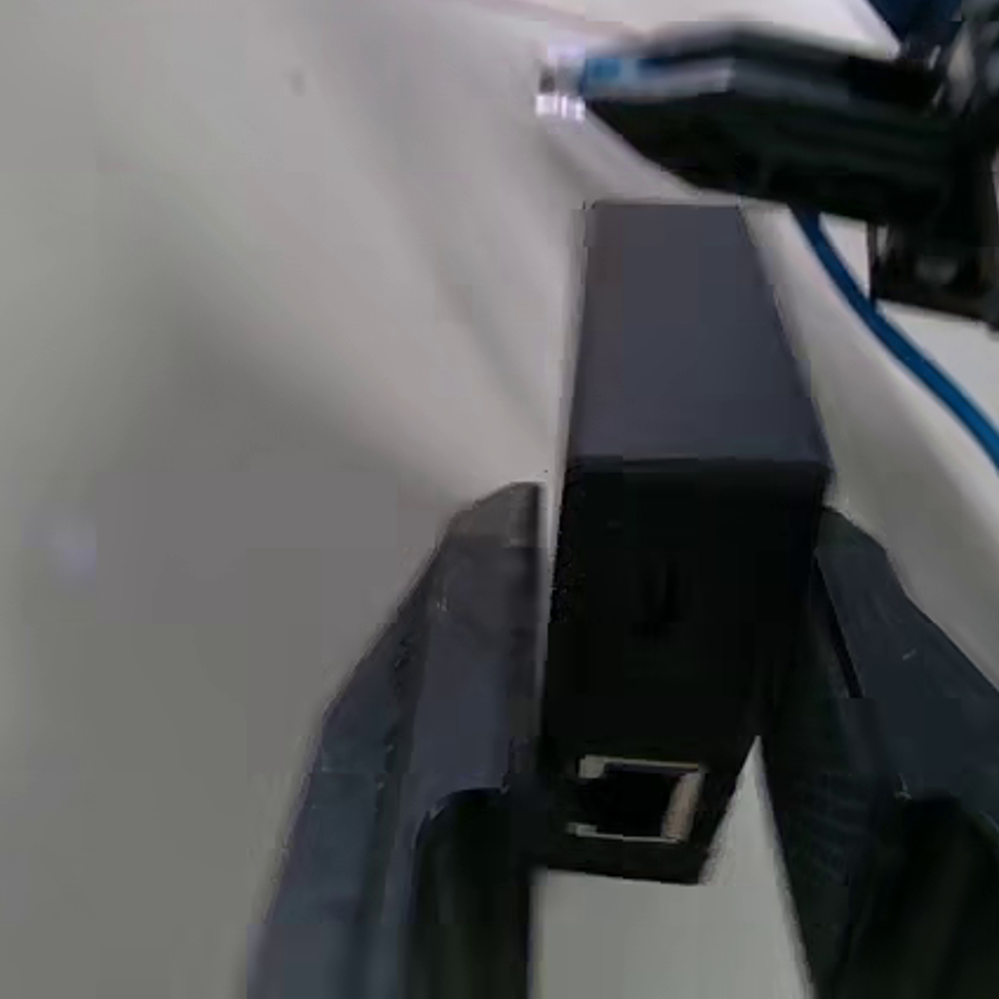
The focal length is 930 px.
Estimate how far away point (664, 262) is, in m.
0.093
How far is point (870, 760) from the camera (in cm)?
6.2
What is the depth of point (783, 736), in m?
0.078
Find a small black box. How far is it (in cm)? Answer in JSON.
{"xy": [696, 471], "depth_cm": 6.8}
